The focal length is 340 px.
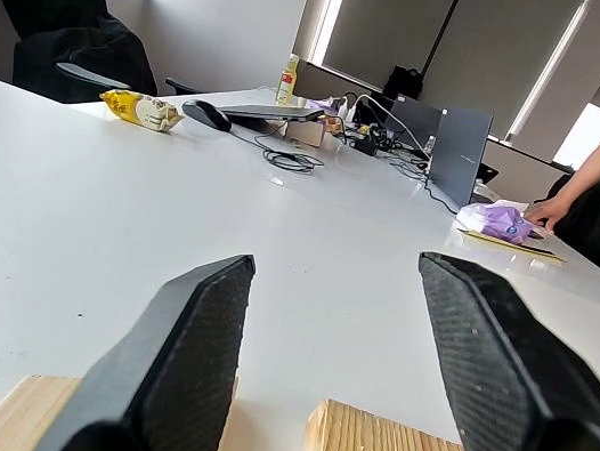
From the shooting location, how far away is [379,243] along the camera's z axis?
0.470 meters

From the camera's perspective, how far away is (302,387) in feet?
0.690

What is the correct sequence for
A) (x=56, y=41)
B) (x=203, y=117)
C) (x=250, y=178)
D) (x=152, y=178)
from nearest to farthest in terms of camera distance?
(x=152, y=178) → (x=250, y=178) → (x=203, y=117) → (x=56, y=41)

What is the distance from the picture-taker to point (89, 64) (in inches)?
50.76

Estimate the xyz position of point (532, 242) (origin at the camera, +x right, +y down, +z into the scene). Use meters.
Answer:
(0.574, 0.042, 0.816)

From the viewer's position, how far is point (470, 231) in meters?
0.690

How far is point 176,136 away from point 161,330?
22.71 inches

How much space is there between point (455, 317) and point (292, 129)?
904mm

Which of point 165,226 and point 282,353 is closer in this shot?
point 282,353

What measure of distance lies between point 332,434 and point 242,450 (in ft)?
0.145

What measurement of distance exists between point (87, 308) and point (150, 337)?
18.6cm

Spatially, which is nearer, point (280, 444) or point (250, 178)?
point (280, 444)

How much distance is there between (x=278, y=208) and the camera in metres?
0.464

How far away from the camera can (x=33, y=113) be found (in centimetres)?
46.0

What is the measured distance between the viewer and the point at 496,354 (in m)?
0.056

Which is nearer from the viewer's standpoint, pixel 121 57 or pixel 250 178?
pixel 250 178

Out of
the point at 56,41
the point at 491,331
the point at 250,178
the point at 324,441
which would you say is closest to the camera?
the point at 491,331

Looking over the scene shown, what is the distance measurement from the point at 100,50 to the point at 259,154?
40.33 inches

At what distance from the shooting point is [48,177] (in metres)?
0.338

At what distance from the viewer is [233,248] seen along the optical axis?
0.334 meters

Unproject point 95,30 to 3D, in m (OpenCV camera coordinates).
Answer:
(-0.740, -0.707, 1.357)

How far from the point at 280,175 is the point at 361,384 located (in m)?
0.427

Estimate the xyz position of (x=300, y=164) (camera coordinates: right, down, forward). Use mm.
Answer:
(2, -123, 711)
